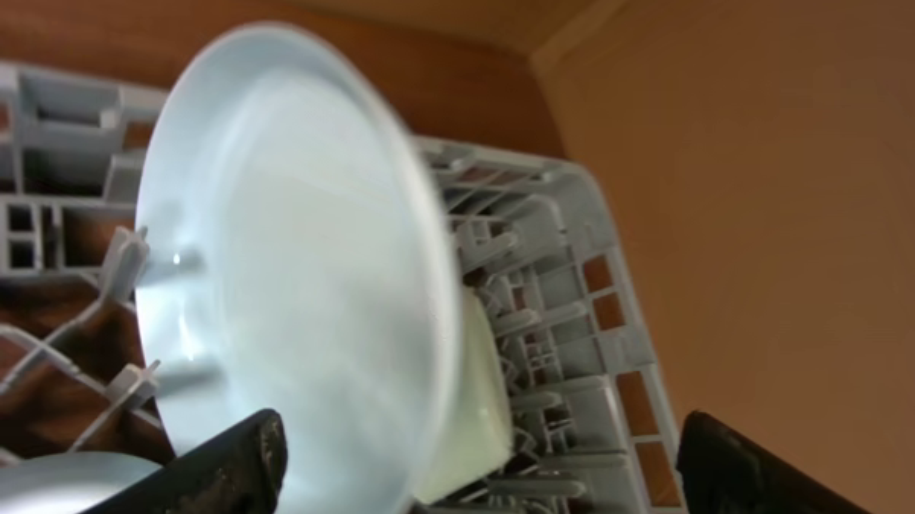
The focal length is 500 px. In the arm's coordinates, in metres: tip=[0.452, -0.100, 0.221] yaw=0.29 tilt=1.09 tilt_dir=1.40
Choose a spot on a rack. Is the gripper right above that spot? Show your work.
Rack: at (564, 286)
Where the gripper would land: (196, 481)
Offset right in the picture ≈ 0.237 m
Offset up in the picture ≈ 0.161 m
Picture right, in the arm's axes = (cos(yaw), sin(yaw)) = (cos(0.29), sin(0.29)) = (0.958, 0.286)
Picture up, in the arm's axes = (-sin(yaw), cos(yaw)) = (-0.286, 0.958)
Move = offset right * picture right + offset up * picture up = 0.237 * (0.958, 0.286) + 0.161 * (-0.286, 0.958) = (0.181, 0.222) m
New position = tip + move = (0.452, -0.100) + (0.181, 0.222) = (0.633, 0.122) m
Length of the move = sqrt(0.181^2 + 0.222^2) = 0.286 m
Lined up (within 0.02 m)? 0.286 >= 0.02, so no
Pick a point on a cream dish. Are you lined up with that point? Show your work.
Cream dish: at (474, 408)
Where the gripper would land: (196, 481)
Offset right in the picture ≈ 0.093 m
Offset up in the picture ≈ 0.033 m
Picture right, in the arm's axes = (cos(yaw), sin(yaw)) = (cos(0.29), sin(0.29)) = (0.958, 0.286)
Picture up, in the arm's axes = (-sin(yaw), cos(yaw)) = (-0.286, 0.958)
Move = offset right * picture right + offset up * picture up = 0.093 * (0.958, 0.286) + 0.033 * (-0.286, 0.958) = (0.080, 0.058) m
New position = tip + move = (0.452, -0.100) + (0.080, 0.058) = (0.532, -0.042) m
Length of the move = sqrt(0.080^2 + 0.058^2) = 0.099 m
Lined up (within 0.02 m)? 0.099 >= 0.02, so no
